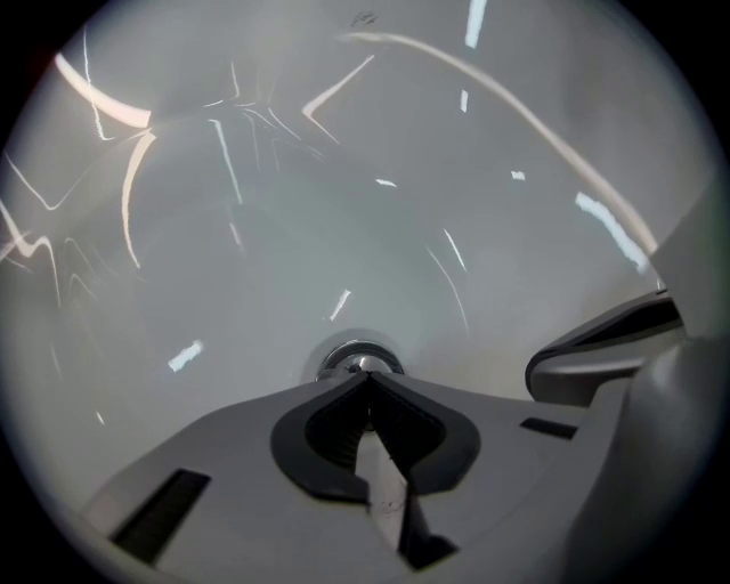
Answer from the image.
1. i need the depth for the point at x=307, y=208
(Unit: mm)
151 mm
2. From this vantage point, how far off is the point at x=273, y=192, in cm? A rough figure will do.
15 cm
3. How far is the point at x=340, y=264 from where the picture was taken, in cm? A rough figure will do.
15 cm
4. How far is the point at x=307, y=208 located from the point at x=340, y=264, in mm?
66 mm
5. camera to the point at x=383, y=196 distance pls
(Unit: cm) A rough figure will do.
16 cm
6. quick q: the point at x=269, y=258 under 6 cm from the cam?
no
